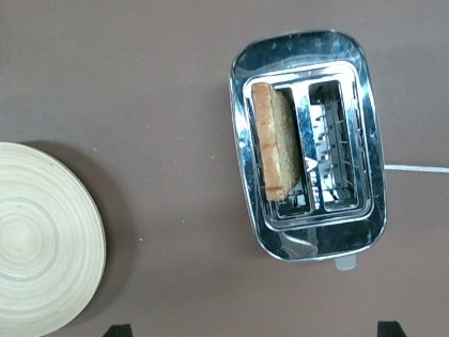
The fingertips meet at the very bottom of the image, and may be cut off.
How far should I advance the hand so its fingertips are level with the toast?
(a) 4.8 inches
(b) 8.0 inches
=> b
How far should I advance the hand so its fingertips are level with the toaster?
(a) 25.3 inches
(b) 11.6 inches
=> b
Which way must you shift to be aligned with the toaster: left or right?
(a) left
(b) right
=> b
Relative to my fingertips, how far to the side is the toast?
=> 0.2 inches to the right.
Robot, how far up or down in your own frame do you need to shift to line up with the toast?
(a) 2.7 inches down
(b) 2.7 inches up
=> b
